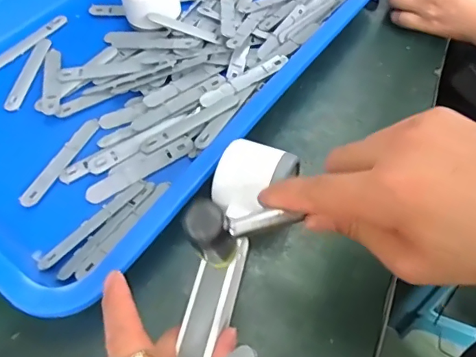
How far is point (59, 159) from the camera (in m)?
0.40
